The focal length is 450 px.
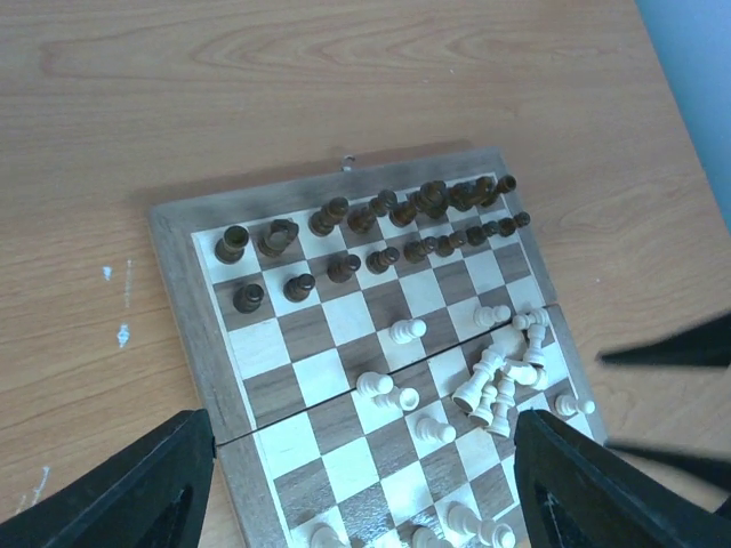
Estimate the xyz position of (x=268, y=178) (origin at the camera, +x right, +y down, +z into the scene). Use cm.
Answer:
(-6.6, -7.0, 32.0)

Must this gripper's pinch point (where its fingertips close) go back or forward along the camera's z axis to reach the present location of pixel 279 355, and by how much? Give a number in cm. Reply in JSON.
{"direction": "forward", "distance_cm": 17.4}

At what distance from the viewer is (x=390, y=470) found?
282 mm

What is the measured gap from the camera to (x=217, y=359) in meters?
0.26

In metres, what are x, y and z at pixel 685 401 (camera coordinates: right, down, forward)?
(0.335, 0.129, 0.456)

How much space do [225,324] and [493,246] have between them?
8.55 inches

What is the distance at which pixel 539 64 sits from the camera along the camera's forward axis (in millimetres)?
478

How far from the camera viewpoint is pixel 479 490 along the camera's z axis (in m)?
0.31

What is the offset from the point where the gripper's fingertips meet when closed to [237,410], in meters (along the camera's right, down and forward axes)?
(-0.071, 0.042, 0.157)

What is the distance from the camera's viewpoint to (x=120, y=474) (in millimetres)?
64

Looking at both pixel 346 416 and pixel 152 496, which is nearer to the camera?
pixel 152 496

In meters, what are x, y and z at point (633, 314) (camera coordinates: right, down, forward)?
(0.277, 0.039, 0.451)

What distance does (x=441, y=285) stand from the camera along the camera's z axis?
0.33 m

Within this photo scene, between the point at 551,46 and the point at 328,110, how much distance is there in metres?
0.30

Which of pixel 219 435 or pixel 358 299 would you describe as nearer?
pixel 219 435

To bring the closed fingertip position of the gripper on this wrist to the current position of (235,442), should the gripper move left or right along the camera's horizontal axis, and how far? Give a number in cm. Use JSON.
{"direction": "left", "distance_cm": 7.1}

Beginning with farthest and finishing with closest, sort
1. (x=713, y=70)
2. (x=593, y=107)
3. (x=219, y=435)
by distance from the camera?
(x=713, y=70) > (x=593, y=107) > (x=219, y=435)

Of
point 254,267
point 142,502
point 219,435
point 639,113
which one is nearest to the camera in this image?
point 142,502

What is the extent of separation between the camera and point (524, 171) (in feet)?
1.41

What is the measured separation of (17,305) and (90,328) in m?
0.04

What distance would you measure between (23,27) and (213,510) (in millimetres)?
316

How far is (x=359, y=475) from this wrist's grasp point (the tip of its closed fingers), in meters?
0.20

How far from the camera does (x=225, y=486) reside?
0.865ft

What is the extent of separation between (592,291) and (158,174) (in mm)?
393

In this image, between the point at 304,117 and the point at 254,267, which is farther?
the point at 304,117

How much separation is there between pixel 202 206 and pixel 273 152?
79 millimetres

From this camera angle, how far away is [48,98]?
27.1cm
